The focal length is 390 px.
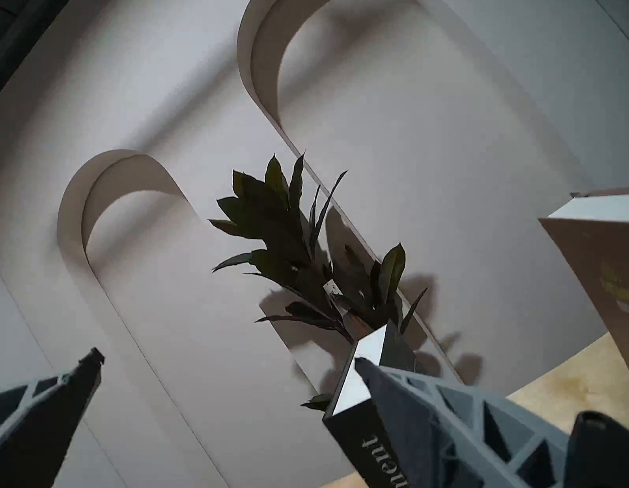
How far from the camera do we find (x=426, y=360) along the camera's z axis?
1498 mm

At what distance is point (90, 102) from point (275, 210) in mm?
1202

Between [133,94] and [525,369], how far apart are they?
2109 millimetres

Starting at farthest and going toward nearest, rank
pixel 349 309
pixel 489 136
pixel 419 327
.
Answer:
pixel 489 136, pixel 419 327, pixel 349 309

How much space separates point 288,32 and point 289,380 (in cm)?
160.4

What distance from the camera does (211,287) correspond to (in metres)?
1.828

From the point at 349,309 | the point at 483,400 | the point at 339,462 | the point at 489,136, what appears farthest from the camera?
the point at 339,462

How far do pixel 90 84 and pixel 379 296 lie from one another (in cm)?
167.4

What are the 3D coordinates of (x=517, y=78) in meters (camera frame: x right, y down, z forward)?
(0.738, -0.592, 1.401)

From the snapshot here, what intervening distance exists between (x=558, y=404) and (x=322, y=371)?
1.134m

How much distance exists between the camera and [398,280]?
4.806 ft

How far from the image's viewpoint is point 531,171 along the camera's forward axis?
5.167ft

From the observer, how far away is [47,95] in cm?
174.7

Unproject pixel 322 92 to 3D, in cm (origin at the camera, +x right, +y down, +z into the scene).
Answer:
(4.5, -66.8, 171.2)

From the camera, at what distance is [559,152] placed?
1.471 m

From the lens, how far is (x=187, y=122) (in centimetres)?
162.0

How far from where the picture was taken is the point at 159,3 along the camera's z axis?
5.309ft

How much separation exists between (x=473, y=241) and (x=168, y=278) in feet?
4.638

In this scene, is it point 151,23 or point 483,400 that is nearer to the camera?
point 483,400

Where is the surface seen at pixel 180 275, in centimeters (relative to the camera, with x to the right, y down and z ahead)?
(-66.7, 15.4, 185.7)

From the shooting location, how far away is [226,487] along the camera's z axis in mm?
1847

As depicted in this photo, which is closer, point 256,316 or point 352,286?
point 352,286

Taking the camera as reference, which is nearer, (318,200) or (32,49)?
(318,200)
